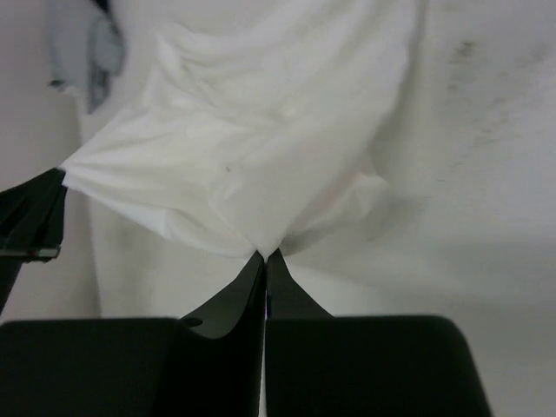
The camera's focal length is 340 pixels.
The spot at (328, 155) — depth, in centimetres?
about 21.5 cm
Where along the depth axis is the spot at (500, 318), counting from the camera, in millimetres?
about 173 mm
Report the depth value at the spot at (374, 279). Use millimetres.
about 225 mm
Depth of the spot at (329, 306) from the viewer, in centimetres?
about 25.5 cm
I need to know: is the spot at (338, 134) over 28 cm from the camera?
no
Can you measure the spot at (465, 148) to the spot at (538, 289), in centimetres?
about 7.7 cm
